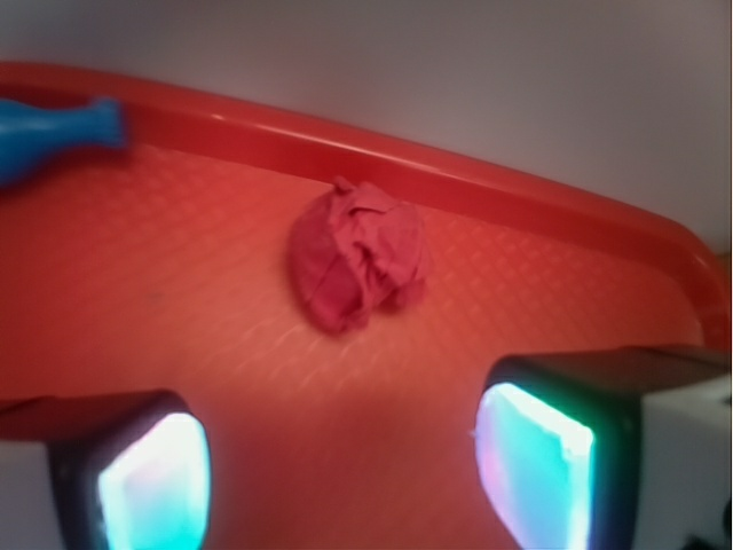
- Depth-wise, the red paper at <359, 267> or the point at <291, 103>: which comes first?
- The red paper at <359, 267>
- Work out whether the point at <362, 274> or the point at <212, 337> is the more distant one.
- The point at <212, 337>
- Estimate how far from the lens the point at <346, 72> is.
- About 12.9 cm
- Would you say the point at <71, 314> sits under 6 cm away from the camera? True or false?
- False
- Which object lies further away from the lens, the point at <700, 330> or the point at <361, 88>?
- The point at <700, 330>
